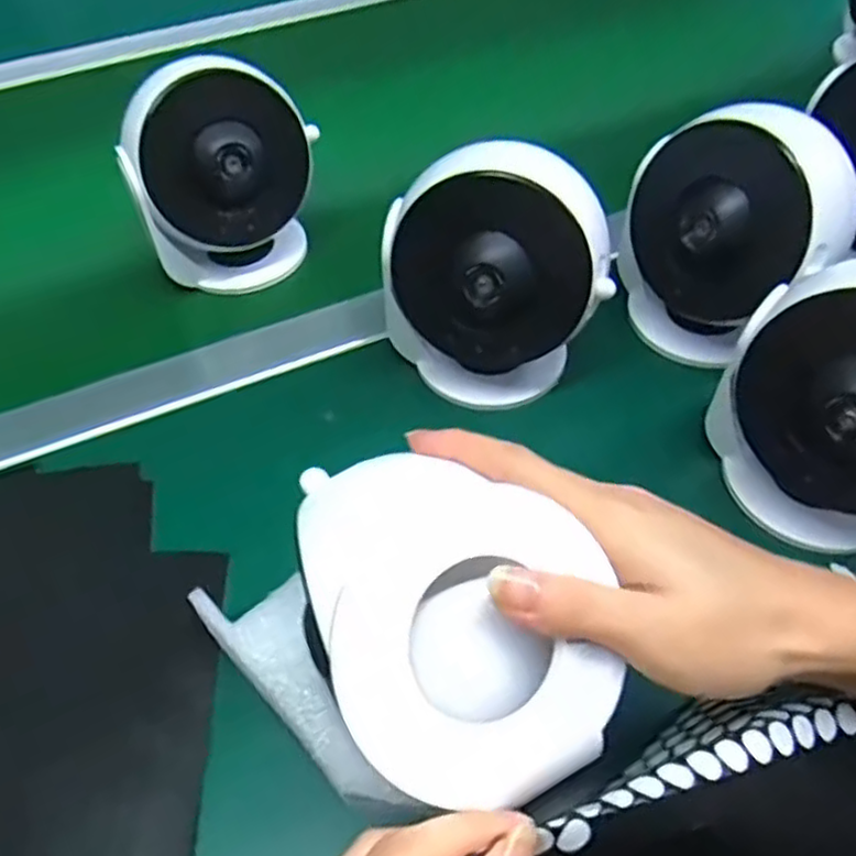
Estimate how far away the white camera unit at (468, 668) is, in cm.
22.7
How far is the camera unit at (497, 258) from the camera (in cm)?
38.7
